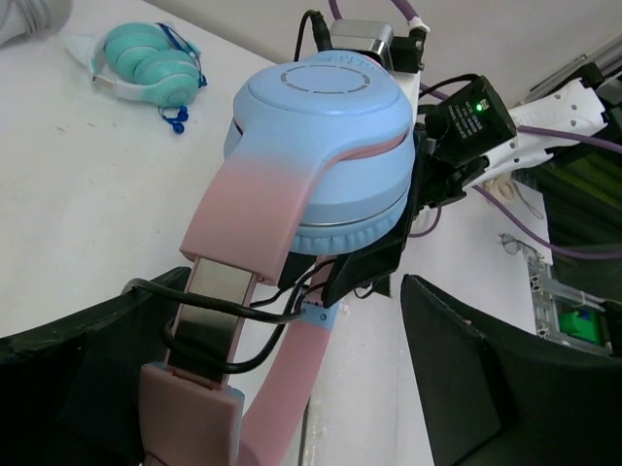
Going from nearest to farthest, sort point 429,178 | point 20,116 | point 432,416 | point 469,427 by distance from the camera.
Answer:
point 469,427, point 432,416, point 429,178, point 20,116

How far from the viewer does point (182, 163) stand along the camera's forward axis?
0.56 m

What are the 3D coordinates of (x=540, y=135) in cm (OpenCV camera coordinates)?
(25.6, -11.3, 42.2)

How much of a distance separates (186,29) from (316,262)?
1.966ft

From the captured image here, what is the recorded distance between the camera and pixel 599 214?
286.2cm

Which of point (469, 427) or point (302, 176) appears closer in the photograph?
point (469, 427)

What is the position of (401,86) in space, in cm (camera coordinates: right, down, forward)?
(5.9, -9.8, 24.8)

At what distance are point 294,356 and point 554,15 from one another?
0.67 m

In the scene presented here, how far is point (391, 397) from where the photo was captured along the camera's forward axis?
0.58m

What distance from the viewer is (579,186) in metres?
2.88

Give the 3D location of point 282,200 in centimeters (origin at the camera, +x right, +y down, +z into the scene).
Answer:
(-0.9, -1.2, 12.5)

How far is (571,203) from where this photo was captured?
2732 millimetres

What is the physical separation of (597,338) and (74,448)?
1.08 meters

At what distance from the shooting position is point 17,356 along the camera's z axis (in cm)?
6.4

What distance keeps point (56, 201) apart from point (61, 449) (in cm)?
48.2

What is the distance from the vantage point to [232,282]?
117 millimetres

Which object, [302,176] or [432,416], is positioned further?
[302,176]

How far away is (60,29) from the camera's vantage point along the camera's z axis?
1.804 ft

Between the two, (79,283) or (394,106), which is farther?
(79,283)

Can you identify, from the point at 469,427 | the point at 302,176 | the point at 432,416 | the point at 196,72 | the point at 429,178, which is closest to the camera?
the point at 469,427

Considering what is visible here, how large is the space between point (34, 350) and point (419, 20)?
0.26 metres

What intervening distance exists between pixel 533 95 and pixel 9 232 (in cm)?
84.7

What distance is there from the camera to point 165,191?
53.9cm
